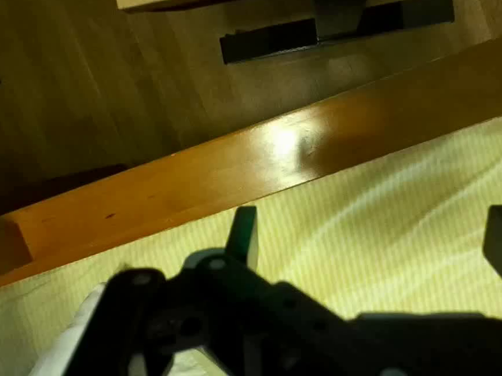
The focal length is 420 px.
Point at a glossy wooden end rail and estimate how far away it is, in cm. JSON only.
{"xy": [211, 173], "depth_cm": 39.3}
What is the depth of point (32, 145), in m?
1.288
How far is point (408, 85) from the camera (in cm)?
36.5
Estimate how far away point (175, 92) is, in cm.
123.2
